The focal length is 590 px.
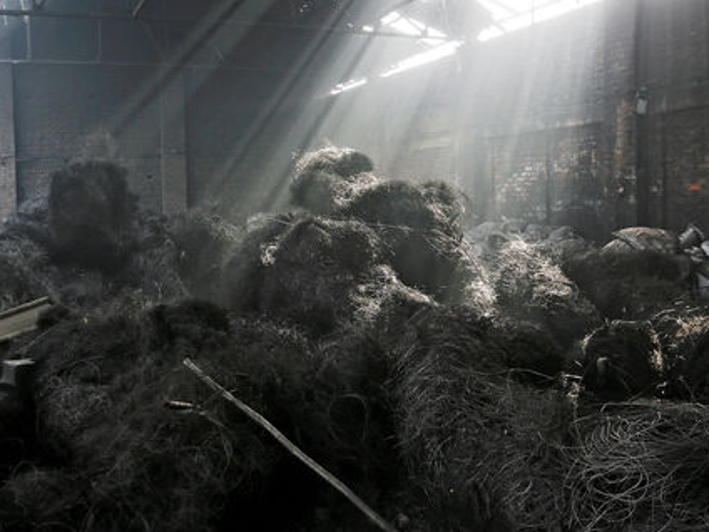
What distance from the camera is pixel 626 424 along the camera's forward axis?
9.61ft

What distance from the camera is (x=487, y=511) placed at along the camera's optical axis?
3137 millimetres

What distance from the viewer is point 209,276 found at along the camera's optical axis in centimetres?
699

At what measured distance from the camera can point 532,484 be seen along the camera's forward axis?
9.67ft

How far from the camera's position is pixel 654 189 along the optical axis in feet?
31.7

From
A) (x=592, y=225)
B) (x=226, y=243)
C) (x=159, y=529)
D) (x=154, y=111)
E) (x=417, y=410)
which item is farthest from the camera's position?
(x=154, y=111)

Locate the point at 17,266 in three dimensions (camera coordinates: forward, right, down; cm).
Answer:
(636, -388, 2)

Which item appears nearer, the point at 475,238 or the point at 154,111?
the point at 475,238

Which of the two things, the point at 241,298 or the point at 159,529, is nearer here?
the point at 159,529

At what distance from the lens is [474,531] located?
131 inches

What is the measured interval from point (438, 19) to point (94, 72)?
8.71 m

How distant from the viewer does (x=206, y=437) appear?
3114 mm

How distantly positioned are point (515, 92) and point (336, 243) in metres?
8.09

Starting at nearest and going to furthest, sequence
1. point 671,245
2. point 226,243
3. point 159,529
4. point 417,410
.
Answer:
point 159,529 < point 417,410 < point 226,243 < point 671,245

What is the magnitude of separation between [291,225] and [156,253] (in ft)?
7.80

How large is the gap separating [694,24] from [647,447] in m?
8.26

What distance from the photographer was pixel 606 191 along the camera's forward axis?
33.8 ft

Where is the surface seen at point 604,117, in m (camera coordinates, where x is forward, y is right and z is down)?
(10.26, 4.00, -2.47)

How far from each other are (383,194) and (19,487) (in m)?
4.73

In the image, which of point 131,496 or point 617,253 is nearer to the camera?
point 131,496

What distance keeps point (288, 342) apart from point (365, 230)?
1.82m

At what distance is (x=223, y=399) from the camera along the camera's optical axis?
332 centimetres

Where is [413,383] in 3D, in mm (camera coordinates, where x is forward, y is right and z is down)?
(3564, 309, 653)
